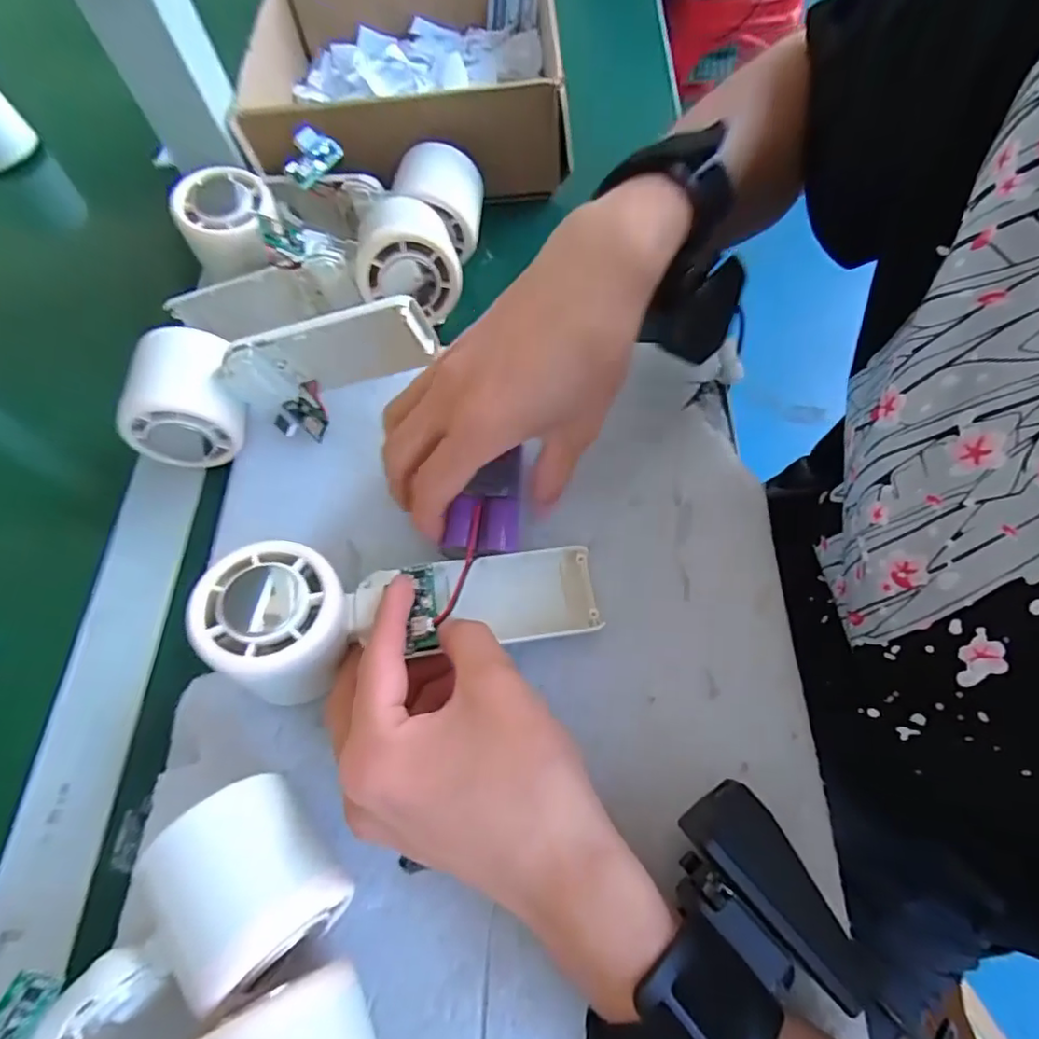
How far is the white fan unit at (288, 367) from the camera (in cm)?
30.4
